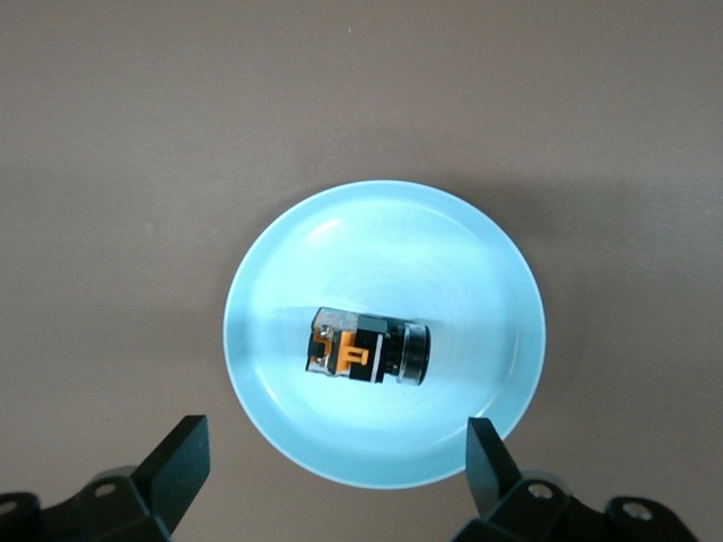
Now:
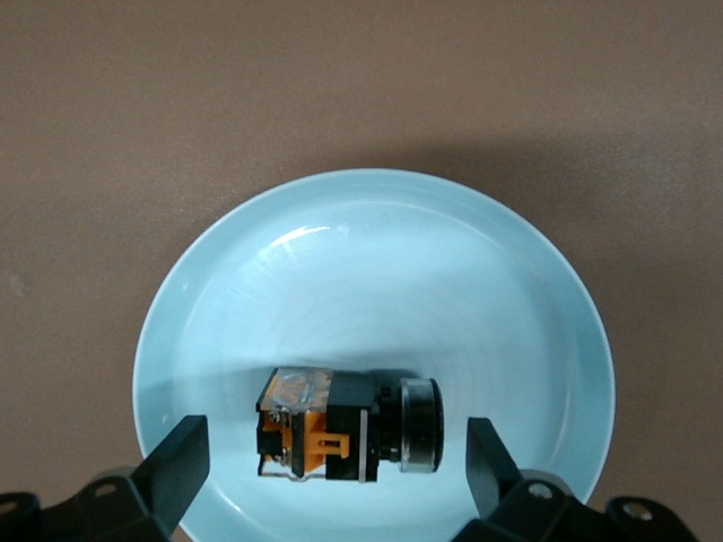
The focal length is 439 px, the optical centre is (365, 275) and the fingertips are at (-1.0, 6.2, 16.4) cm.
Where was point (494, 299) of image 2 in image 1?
[473, 278]
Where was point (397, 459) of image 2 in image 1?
[396, 373]
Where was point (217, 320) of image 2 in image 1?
[285, 270]
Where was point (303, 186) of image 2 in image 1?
[357, 187]
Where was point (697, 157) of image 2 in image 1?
[620, 200]
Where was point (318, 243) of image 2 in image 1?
[360, 226]
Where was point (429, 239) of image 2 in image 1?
[435, 233]
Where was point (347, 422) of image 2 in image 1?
[368, 341]
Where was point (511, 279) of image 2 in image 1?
[486, 266]
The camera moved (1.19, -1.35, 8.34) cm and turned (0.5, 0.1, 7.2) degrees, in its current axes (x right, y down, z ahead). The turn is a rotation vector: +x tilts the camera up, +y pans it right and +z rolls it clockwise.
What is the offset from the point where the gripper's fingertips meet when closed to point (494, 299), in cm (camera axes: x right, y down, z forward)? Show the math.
Match in image 1: (473, 278)
Lens distortion: small
With the camera's turn undone = (473, 278) rotated by (-0.5, -0.1, -7.2) degrees = (472, 268)
Disparity in y = 268 - 299 = -31 px
Pixels from centre = 268 - 275 = -7 px
Depth = (focal length * move down - pixels from centre * move ahead) / disparity = (439 * (-1.35) - (-7) * 8.34) / (-31) = (-592.65 - (-58.38)) / (-31) = -534.27 / (-31) = 17.2 cm
Right of the camera = (x - centre x) * depth / focal length = (494 - 365) * 17.2 / 439 = 5.1 cm
Down from the camera = (y - centre y) * depth / focal length = (299 - 275) * 17.2 / 439 = 0.9 cm
From the fingertips = (right, down, depth) - fingertips = (5.1, 0.9, 17.2) - (-1.0, 6.2, 16.4) = (6.1, -5.3, 0.8) cm
Between the fingers? no
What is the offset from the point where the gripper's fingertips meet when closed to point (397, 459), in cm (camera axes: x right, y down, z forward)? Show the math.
Match in image 1: (396, 373)
Lens distortion: small
With the camera's turn undone = (396, 373) rotated by (-0.5, -0.1, -7.2) degrees = (408, 372)
Disparity in y = 372 - 459 = -87 px
Pixels from centre = 372 - 275 = 97 px
Depth = (focal length * move down - pixels from centre * move ahead) / disparity = (439 * (-1.35) - 97 * 8.34) / (-87) = (-592.65 - 808.98) / (-87) = -1401.63 / (-87) = 16.1 cm
Right of the camera = (x - centre x) * depth / focal length = (397 - 365) * 16.1 / 439 = 1.2 cm
Down from the camera = (y - centre y) * depth / focal length = (459 - 275) * 16.1 / 439 = 6.7 cm
From the fingertips = (right, down, depth) - fingertips = (1.2, 6.7, 16.1) - (-1.0, 6.2, 16.4) = (2.2, 0.5, -0.3) cm
Between the fingers? maybe
